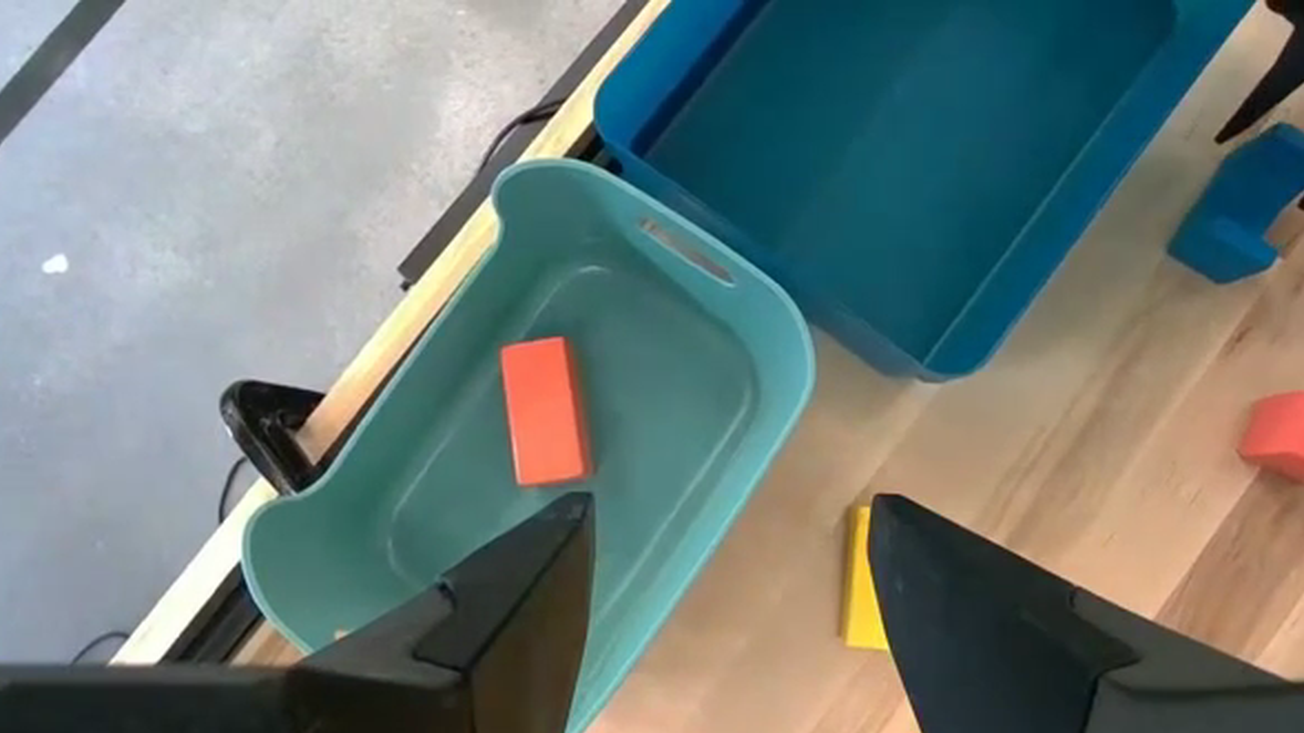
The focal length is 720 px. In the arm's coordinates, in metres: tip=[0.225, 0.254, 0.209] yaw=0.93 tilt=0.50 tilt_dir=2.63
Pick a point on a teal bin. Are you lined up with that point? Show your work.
Teal bin: pixel (729, 421)
Spot straight below the gripper: (741, 518)
Error right in the image ≈ -0.004 m
Error up in the image ≈ 0.043 m
Image right, in the arm's axes = (cos(yaw), sin(yaw)) = (cos(0.93), sin(0.93)) = (0.598, 0.802)
Image up, in the arm's axes = (-sin(yaw), cos(yaw)) = (-0.802, 0.598)
Move = error right · image right + error up · image up = -0.004 · (0.598, 0.802) + 0.043 · (-0.802, 0.598) = (-0.037, 0.023) m
New position = tip + move = (0.225, 0.254) + (-0.037, 0.023) = (0.188, 0.277) m
Length of the move = √((-0.037)² + 0.023²) = 0.044 m
Lined up (within 0.02 m)? 0.044 ≥ 0.02, so no
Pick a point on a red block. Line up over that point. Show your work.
Red block: pixel (541, 410)
Spot straight below the gripper: (741, 518)
Error right in the image ≈ -0.083 m
Error up in the image ≈ 0.045 m
Image right, in the arm's axes = (cos(yaw), sin(yaw)) = (cos(0.93), sin(0.93)) = (0.598, 0.802)
Image up, in the arm's axes = (-sin(yaw), cos(yaw)) = (-0.802, 0.598)
Move = error right · image right + error up · image up = -0.083 · (0.598, 0.802) + 0.045 · (-0.802, 0.598) = (-0.086, -0.040) m
New position = tip + move = (0.225, 0.254) + (-0.086, -0.040) = (0.139, 0.214) m
Length of the move = √((-0.086)² + (-0.040)²) = 0.095 m
Lined up before moving (within 0.02 m)? 0.095 ≥ 0.02, so no
